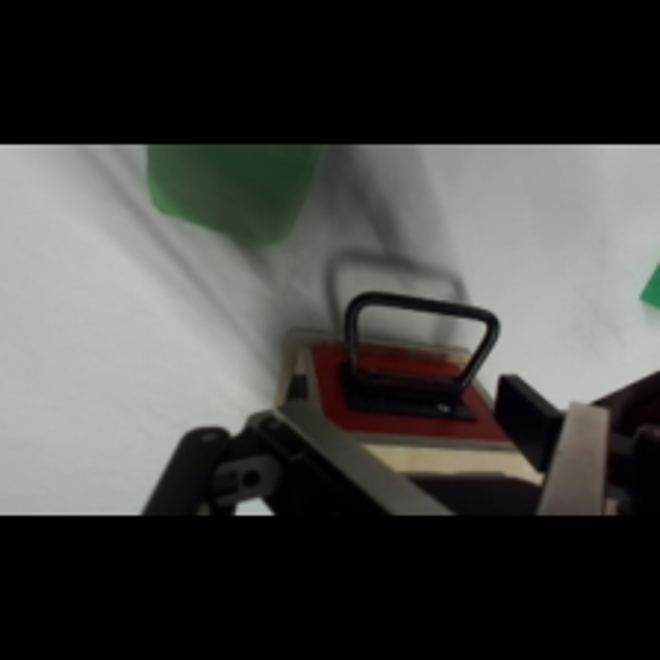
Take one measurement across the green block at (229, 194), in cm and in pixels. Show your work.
Real span ≈ 8.3 cm
Endpoints: (151, 194), (304, 194)
Span in the image = 304 - 151 = 153 px
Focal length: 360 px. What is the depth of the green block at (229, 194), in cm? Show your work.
Distance from the camera = focal length × real span / span in the image = 360 × 8.3 / 153 = 19.5 cm
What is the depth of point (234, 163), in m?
0.168
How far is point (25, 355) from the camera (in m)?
0.248
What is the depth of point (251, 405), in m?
0.295
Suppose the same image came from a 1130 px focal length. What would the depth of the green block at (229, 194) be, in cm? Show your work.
Distance from the camera = focal length × real span / span in the image = 1130 × 8.3 / 153 = 61.3 cm
